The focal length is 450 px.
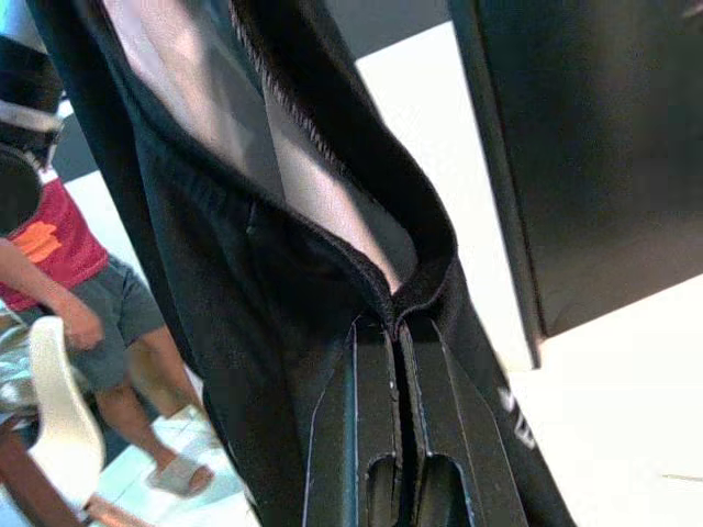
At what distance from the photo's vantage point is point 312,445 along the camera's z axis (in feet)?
0.22

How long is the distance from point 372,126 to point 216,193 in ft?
0.14

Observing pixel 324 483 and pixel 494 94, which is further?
pixel 494 94

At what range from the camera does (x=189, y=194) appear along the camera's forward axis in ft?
0.38

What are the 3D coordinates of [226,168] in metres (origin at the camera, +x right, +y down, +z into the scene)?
(-0.031, -0.022, 0.111)

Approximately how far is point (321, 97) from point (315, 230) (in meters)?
0.03

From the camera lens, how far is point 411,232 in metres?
0.12

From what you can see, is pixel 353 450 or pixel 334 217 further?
pixel 334 217

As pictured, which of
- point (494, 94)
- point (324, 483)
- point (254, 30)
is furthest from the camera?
point (494, 94)

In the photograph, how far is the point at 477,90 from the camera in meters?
1.04

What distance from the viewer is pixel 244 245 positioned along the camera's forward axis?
0.11 meters

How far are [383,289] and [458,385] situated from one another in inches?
1.02

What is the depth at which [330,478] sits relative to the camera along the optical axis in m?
0.06

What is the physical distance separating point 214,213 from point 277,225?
0.02 meters

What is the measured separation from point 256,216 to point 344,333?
36 mm

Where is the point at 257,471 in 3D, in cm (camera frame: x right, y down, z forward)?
(-2.5, 5.7, 11.7)

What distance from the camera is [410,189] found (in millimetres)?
112

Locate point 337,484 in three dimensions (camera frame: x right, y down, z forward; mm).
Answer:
(-2, 31, 60)

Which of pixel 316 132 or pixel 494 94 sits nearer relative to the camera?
pixel 316 132

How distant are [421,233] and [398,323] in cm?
3.6

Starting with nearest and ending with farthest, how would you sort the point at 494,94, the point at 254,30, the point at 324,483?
the point at 324,483 → the point at 254,30 → the point at 494,94

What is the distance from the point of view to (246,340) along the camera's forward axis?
117 mm

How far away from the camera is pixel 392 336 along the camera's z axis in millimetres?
84
